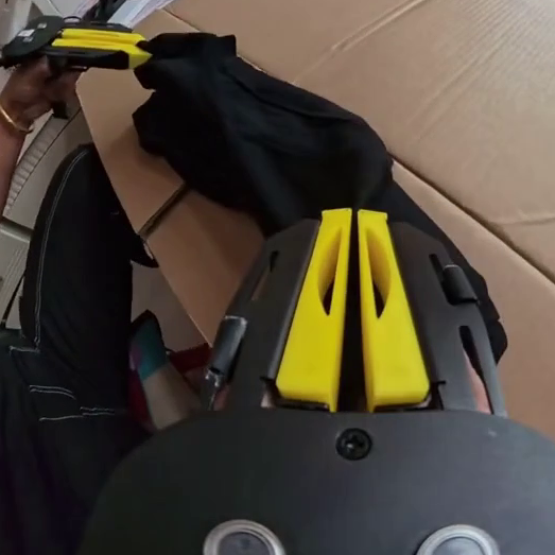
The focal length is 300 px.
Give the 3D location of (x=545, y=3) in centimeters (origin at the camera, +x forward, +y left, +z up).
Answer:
(22.4, -46.5, 48.6)

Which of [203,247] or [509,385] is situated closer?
[509,385]

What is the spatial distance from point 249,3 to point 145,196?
433 mm

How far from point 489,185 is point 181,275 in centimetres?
36.4

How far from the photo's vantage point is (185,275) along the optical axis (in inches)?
14.02

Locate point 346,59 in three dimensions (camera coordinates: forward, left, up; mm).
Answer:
(330, -83, 298)

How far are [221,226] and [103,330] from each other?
0.402 metres

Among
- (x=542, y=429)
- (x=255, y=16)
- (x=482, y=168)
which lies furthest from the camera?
(x=255, y=16)

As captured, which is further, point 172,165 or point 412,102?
point 172,165

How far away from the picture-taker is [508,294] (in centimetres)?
22.6

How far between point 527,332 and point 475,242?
104mm

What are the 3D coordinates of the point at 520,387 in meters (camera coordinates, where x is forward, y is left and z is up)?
(0.210, -0.214, -0.118)

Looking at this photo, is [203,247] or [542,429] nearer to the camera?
[542,429]

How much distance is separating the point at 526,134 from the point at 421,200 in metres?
0.164

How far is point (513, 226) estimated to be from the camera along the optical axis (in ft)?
0.756

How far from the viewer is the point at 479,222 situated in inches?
9.66

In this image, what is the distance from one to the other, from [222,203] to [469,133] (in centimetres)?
30.4

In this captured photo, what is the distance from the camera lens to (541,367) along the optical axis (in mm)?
204

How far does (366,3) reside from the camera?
0.342 m

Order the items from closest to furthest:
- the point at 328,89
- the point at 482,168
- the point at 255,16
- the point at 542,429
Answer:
the point at 542,429
the point at 482,168
the point at 328,89
the point at 255,16

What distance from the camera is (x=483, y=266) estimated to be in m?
0.239

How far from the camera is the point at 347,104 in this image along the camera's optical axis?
0.317 metres

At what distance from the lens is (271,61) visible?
37.3cm
